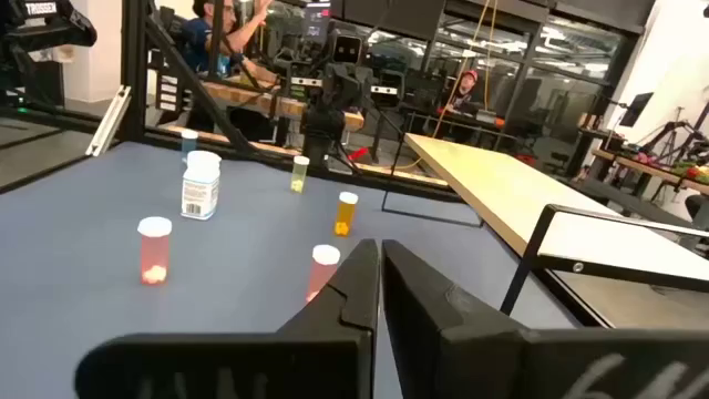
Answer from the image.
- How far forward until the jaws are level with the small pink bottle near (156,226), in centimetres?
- 20.4 centimetres.
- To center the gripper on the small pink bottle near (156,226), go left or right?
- It's left for the small pink bottle near (156,226).
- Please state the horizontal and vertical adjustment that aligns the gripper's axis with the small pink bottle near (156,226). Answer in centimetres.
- Go 19.0 centimetres to the left and 8.6 centimetres down.
